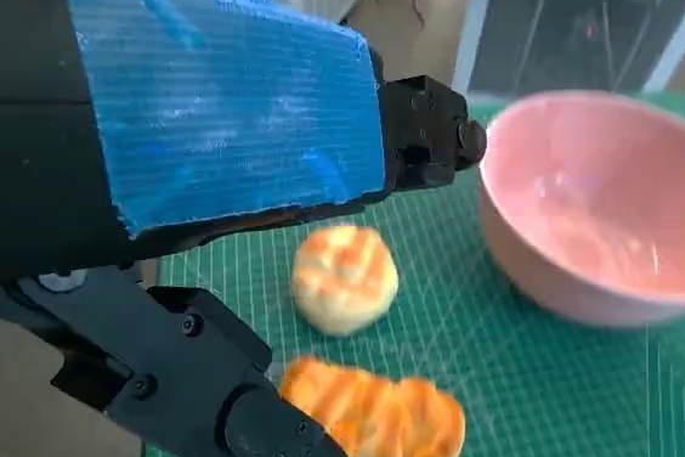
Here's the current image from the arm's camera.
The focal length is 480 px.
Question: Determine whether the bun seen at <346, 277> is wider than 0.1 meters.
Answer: No.

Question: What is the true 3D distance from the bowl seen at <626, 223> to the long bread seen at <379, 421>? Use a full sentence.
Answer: The distance from the bowl seen at <626, 223> to the long bread seen at <379, 421> is 0.278 meters.

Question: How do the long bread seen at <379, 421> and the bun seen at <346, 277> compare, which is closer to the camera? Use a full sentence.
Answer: Measured from the camera, the closer of the long bread seen at <379, 421> and the bun seen at <346, 277> is the long bread.

